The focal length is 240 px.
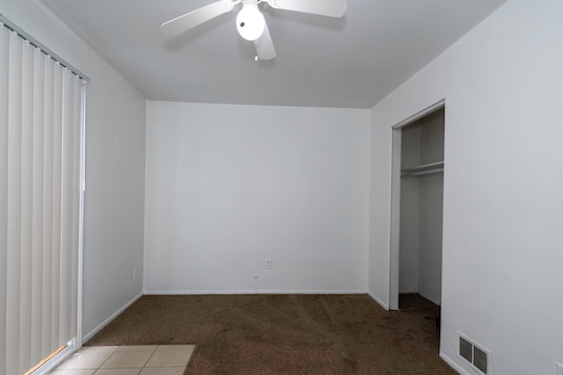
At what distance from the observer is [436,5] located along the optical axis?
5.31ft

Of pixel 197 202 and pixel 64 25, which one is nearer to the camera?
pixel 64 25

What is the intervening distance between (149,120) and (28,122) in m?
1.75

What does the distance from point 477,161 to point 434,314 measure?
196 centimetres

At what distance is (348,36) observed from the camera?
1909 mm

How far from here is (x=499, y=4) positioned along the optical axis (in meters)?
1.61

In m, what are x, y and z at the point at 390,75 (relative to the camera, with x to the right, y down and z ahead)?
(1.11, -1.13, 2.52)

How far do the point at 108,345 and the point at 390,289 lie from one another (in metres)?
2.96

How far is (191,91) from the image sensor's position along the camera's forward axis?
292 cm

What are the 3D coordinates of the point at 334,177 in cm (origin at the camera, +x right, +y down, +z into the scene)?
(75, -12, 336)

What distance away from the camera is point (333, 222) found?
3.32 m

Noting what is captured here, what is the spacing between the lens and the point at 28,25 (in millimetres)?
1547

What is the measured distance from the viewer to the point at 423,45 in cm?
203

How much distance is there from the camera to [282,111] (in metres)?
3.35

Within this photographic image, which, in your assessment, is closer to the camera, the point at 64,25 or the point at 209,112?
the point at 64,25

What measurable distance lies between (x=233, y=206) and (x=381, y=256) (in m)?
2.04

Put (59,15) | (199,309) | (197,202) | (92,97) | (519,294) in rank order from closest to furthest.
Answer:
(519,294) < (59,15) < (92,97) < (199,309) < (197,202)

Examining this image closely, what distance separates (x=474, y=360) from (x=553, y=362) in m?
0.52

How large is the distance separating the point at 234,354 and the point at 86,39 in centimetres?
289

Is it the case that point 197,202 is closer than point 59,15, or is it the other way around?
point 59,15

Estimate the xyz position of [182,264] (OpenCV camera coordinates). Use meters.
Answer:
(-1.33, 1.05, 3.12)

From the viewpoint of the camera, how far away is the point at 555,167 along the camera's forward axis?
50.1 inches

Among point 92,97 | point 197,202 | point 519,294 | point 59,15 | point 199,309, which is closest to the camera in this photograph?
point 519,294
